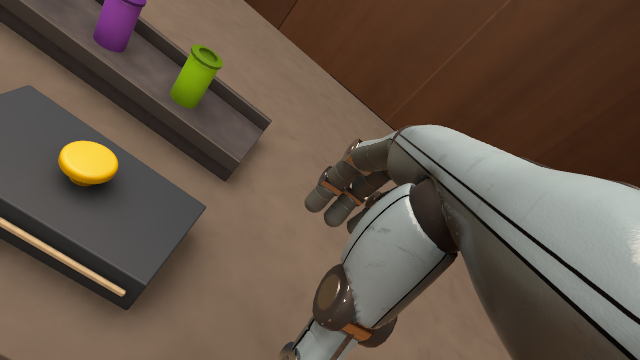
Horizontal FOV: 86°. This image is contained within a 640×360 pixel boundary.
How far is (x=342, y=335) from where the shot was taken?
0.120 m

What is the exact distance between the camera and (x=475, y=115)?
217.1cm

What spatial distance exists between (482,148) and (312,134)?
0.655 m

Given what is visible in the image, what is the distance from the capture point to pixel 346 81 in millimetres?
2197

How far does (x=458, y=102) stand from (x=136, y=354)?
2217 mm

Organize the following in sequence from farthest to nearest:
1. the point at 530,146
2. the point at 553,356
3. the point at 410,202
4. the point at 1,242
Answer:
the point at 530,146
the point at 1,242
the point at 410,202
the point at 553,356

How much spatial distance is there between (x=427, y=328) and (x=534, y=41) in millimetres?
1966

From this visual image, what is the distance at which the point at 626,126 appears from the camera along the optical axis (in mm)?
2054

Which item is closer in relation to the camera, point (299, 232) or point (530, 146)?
point (299, 232)

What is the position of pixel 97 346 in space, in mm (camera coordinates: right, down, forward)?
(-177, 132, 271)

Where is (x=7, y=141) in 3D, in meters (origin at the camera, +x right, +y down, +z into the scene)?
(-0.254, -0.031, 0.277)

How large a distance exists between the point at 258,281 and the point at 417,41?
195.8 centimetres

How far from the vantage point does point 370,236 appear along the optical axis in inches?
4.32

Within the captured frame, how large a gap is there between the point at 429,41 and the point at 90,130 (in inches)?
79.51

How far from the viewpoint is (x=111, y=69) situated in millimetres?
412

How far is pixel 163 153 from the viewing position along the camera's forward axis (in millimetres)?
442

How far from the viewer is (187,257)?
37.0 centimetres

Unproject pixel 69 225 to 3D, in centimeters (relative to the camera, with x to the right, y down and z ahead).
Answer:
(-19.6, 3.6, 26.7)

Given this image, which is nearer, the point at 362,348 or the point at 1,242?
the point at 1,242

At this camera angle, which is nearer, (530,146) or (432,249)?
(432,249)

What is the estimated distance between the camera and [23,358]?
9.47 inches

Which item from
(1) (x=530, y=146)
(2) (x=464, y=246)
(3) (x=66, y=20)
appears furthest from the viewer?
(1) (x=530, y=146)

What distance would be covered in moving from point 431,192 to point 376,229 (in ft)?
0.067
